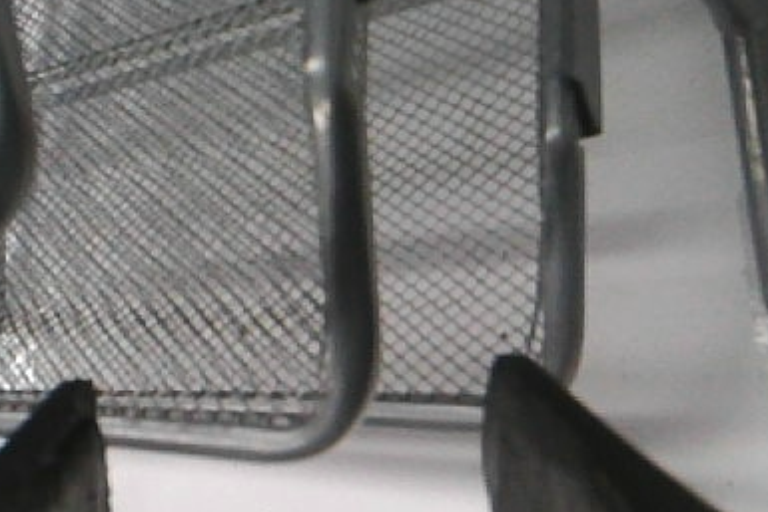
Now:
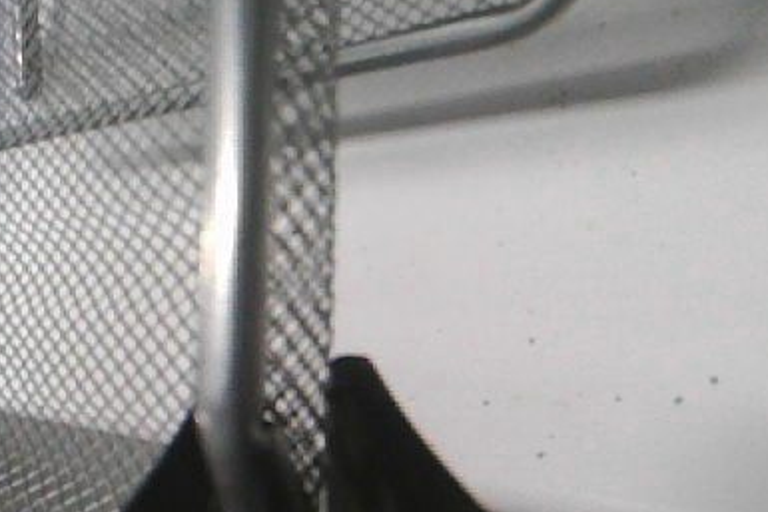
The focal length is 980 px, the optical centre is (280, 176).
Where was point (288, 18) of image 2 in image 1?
moved
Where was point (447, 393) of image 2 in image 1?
out of view
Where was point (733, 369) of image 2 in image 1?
out of view
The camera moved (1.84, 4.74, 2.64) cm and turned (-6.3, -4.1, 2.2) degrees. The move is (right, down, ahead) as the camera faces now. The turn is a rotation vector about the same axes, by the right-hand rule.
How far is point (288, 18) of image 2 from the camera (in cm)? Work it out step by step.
In image 1: it moved, so can't triangulate
Estimated depth: about 8.1 cm
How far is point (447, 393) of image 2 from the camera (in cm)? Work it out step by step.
In image 1: out of view, so can't triangulate
Estimated depth: about 21.4 cm
